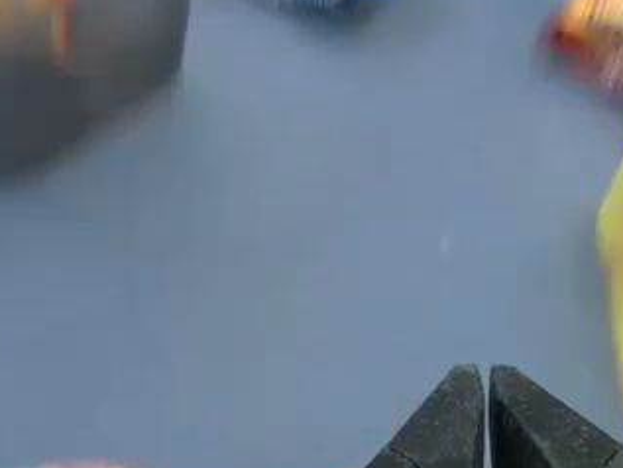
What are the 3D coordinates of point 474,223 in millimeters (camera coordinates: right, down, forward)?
(82, -6, 313)

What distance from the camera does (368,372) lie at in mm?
252

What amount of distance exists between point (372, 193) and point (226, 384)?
4.79 inches

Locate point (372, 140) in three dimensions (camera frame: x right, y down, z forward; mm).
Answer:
(33, -49, 339)

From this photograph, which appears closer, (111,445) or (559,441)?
(559,441)

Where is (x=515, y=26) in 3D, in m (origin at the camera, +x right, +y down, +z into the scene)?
(0.143, -0.145, 0.436)

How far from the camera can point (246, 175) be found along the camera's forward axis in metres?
0.31

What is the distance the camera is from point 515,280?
0.29 metres

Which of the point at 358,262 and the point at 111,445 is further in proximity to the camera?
the point at 358,262

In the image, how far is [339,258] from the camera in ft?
0.94

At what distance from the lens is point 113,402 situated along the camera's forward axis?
0.762ft

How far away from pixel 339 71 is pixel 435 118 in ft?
0.20

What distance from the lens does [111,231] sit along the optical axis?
0.914ft

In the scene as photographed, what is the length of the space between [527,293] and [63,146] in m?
0.21

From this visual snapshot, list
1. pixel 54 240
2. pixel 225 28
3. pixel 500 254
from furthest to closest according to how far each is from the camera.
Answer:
pixel 225 28 > pixel 500 254 > pixel 54 240

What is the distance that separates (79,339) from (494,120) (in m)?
0.25

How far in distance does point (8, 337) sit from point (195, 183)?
99mm

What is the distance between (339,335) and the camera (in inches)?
10.29

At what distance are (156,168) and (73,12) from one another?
7.5cm

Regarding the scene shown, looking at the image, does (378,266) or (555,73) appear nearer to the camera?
(378,266)

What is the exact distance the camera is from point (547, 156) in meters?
0.36

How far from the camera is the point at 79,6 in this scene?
0.25 metres

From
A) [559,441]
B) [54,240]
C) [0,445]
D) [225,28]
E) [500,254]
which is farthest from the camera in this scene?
[225,28]
